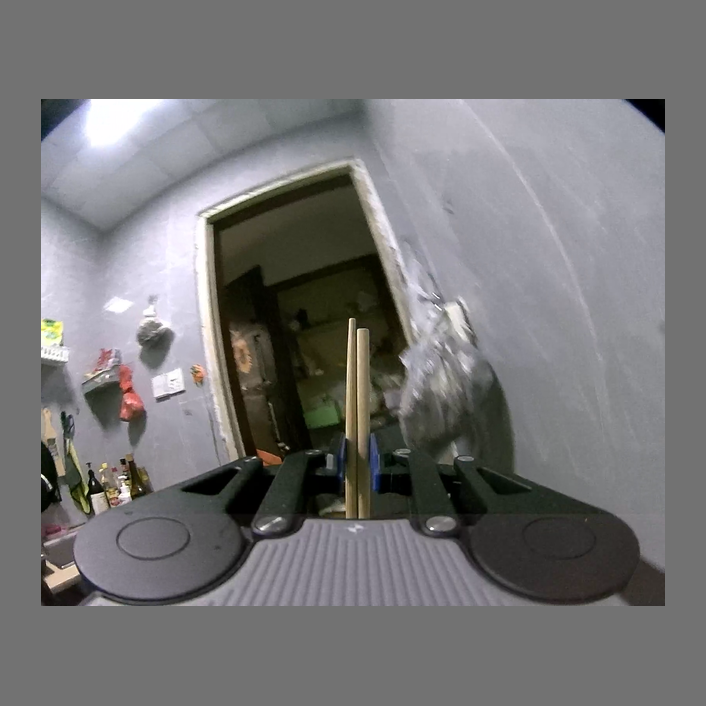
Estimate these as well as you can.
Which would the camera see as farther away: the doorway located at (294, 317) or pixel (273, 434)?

The doorway located at (294, 317).

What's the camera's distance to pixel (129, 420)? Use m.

0.96 m.

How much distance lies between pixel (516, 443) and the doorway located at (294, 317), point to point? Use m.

2.04 m.

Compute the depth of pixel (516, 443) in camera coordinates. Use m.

0.58 m.

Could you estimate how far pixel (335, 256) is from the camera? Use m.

2.20 m.

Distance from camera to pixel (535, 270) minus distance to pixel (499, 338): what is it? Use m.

-0.21 m.

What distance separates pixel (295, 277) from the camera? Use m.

2.30 m.

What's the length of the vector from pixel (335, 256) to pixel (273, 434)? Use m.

1.43 m.

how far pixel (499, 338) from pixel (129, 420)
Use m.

1.38 m.

